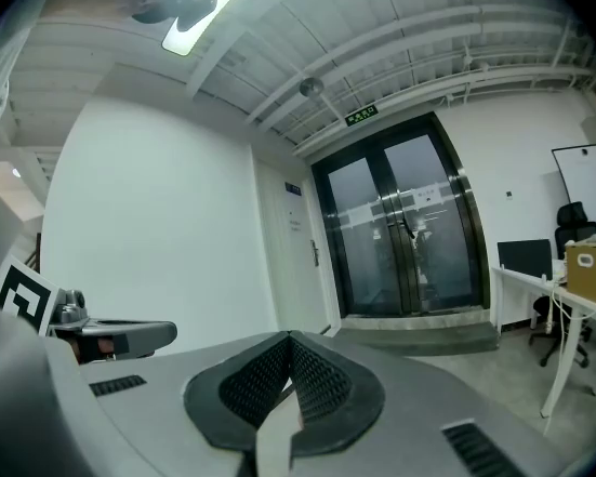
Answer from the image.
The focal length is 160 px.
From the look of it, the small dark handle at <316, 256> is 2.04 meters from the camera.
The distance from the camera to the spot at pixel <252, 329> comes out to 1.05 meters.
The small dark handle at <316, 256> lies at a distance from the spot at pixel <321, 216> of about 0.64 meters.
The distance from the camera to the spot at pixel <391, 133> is 1.83 meters.
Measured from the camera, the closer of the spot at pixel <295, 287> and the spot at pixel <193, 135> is the spot at pixel <193, 135>.
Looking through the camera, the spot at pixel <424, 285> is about 1.63 meters away.
